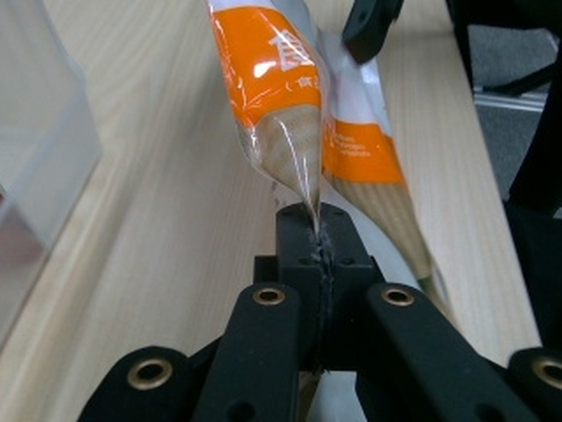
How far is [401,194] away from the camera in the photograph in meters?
0.162

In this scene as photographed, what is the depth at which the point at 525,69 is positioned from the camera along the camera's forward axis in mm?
1338

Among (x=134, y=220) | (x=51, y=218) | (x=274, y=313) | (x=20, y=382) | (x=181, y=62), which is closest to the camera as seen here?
(x=274, y=313)

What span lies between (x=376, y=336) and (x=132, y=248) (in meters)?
0.154

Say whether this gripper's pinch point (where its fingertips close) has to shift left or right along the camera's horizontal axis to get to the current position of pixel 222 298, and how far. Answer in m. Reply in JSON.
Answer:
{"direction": "left", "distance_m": 0.036}

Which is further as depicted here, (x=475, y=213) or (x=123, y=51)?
(x=123, y=51)

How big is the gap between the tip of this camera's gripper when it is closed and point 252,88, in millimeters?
50

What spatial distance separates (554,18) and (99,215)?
33.4 centimetres

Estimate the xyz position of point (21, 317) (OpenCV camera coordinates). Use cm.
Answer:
(-11.7, 4.8, 16.9)

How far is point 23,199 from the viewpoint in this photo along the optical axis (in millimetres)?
151

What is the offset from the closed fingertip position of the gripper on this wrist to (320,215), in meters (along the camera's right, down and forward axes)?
(0.003, -0.005, 0.002)

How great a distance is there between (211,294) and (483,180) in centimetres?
17.4

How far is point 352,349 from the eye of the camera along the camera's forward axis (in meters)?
0.083

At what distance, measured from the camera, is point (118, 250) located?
191mm

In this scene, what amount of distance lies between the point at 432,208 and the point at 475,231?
2.5 centimetres

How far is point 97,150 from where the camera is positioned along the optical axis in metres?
0.221

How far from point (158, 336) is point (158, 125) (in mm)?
138

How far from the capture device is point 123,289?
179 mm

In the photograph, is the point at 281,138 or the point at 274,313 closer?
the point at 274,313

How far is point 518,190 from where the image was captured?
444 millimetres

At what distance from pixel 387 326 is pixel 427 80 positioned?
0.269 m

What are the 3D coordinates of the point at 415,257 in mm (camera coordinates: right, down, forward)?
(52, 18, 147)

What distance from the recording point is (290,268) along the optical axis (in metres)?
0.082

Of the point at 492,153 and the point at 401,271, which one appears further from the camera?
the point at 492,153

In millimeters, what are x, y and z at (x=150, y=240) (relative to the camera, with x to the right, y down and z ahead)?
(-68, 15, 195)

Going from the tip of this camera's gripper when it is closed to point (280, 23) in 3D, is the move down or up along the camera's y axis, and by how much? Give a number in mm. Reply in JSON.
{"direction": "up", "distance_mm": 68}

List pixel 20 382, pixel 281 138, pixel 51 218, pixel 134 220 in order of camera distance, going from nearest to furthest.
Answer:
pixel 281 138 < pixel 20 382 < pixel 51 218 < pixel 134 220
